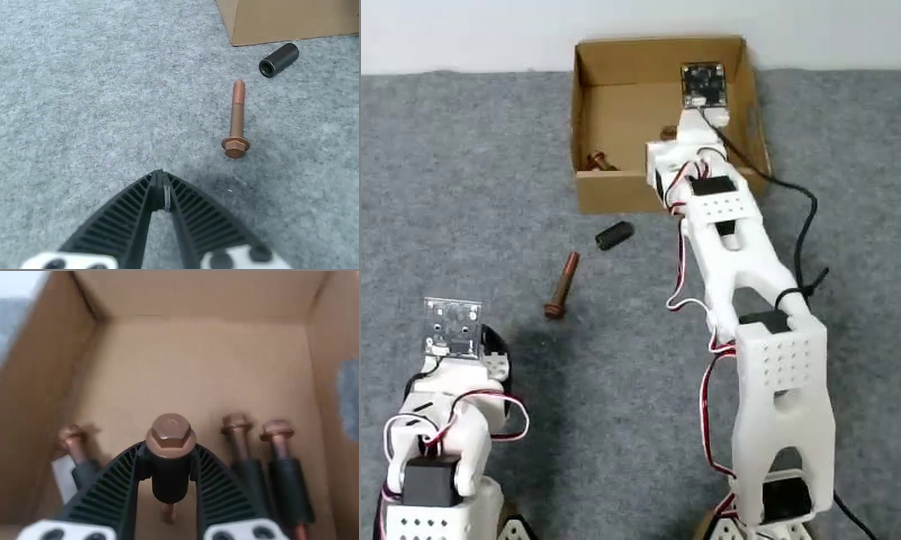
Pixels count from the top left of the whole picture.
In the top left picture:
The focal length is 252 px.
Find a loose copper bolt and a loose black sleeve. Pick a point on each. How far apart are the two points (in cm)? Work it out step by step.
Loose copper bolt: pixel (236, 120), depth ≈ 20.1 cm
Loose black sleeve: pixel (279, 60), depth ≈ 22.5 cm
Offset across the image ≈ 6.9 cm
Depth offset = 22.5 - 20.1 = 2.4 cm
Distance = √(offset across the image² + depth offset²) = √(6.9² + 2.4²) = 7.3 cm
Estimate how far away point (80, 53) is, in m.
0.264
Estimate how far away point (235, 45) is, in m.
0.258
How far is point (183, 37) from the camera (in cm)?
26.9
